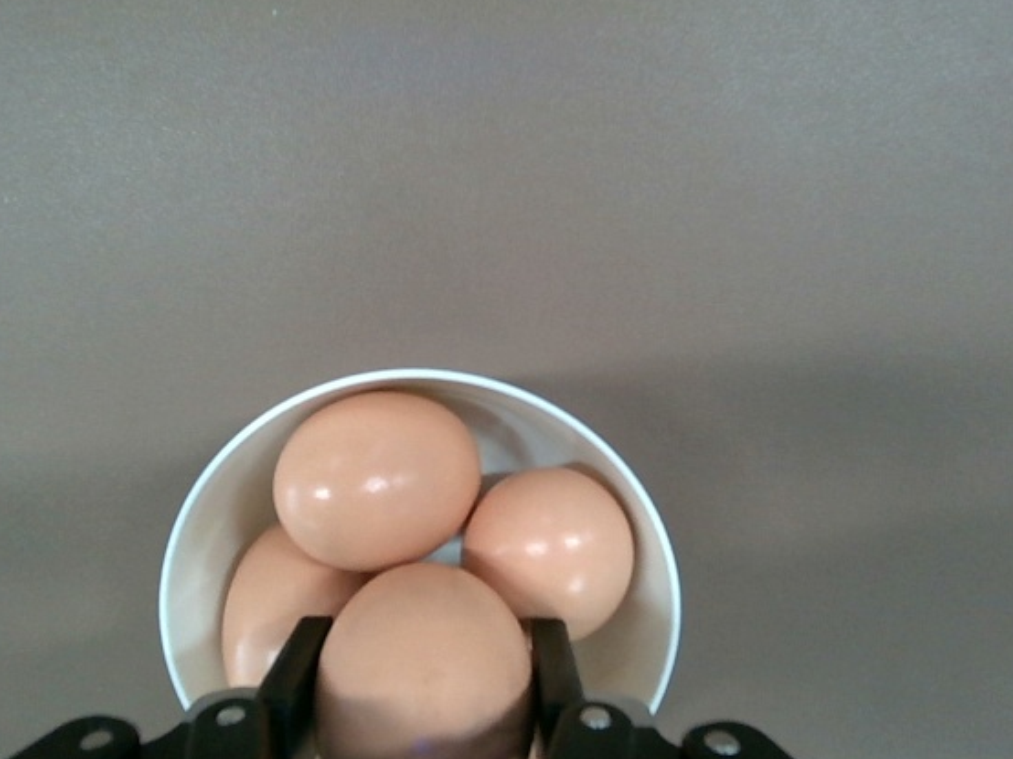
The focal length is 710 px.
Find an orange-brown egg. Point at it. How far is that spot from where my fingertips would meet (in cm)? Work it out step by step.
Where the fingertips would meet: at (434, 657), depth ~ 16.4 cm
Orange-brown egg: at (547, 534), depth ~ 16.0 cm
Ahead = object depth - fingertip depth = 16.0 - 16.4 = -0.4 cm
Right of the fingertips ~ 2.6 cm
Down from the fingertips ~ -2.9 cm
Total distance = sqrt(ahead**2 + right**2 + down**2) = sqrt((-0.4)**2 + 2.6**2 + (-2.9)**2) = 3.9 cm
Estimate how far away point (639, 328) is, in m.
0.20
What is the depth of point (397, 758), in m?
0.12
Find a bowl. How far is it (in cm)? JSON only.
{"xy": [523, 432], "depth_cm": 18.9}
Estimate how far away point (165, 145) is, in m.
0.19
